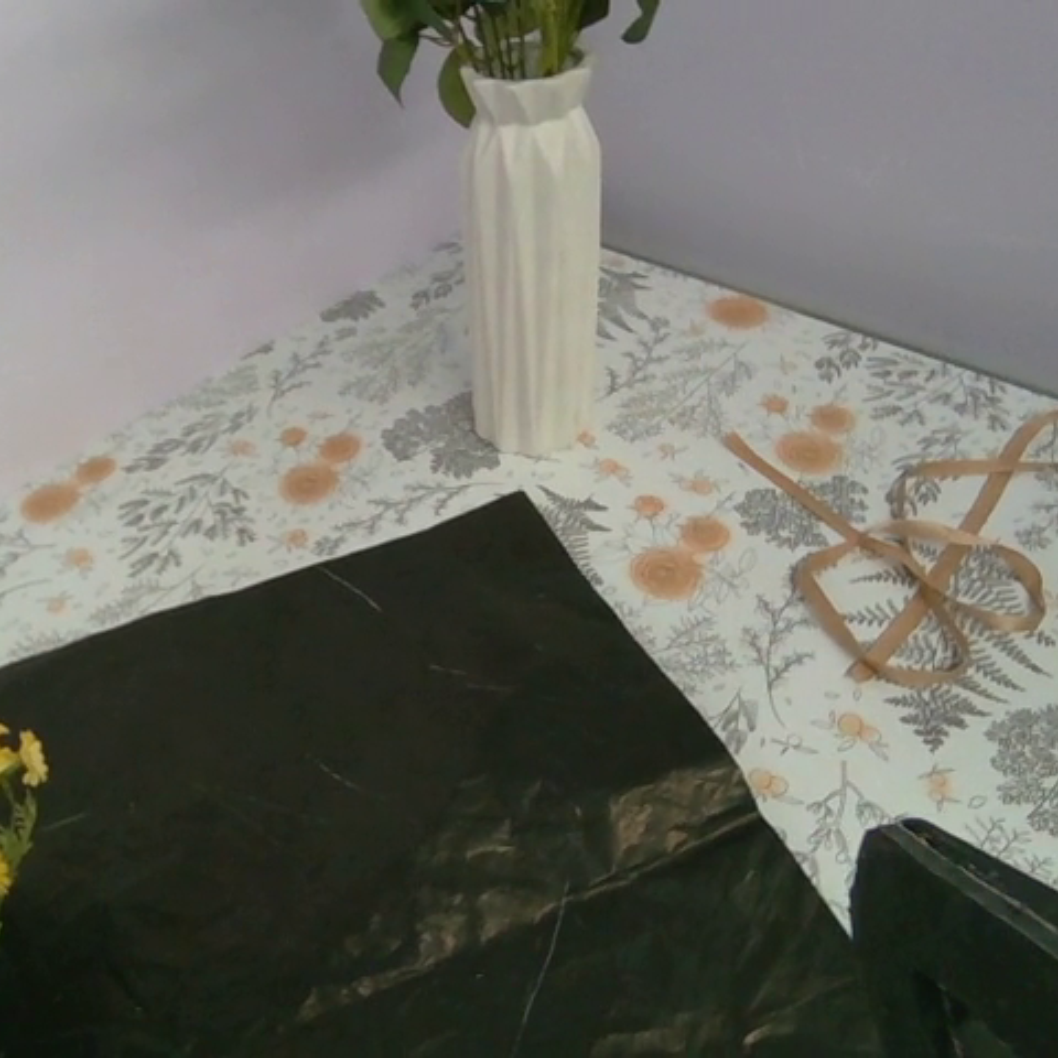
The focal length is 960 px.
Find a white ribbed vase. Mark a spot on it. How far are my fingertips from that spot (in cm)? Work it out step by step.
Where the fingertips would meet: at (410, 871), depth: about 9.5 cm
White ribbed vase: at (534, 155), depth: about 50.4 cm
Ahead = object depth - fingertip depth = 50.4 - 9.5 = 40.9 cm
Right of the fingertips: about 7.4 cm
Down from the fingertips: about -23.1 cm
Straight-line distance = sqrt(ahead^2 + right^2 + down^2) = sqrt(40.9^2 + 7.4^2 + (-23.1)^2) = 47.6 cm
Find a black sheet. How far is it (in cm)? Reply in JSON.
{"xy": [411, 843], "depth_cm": 44.1}
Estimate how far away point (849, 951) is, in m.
0.384
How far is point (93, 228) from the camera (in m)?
0.633
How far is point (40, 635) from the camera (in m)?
0.565
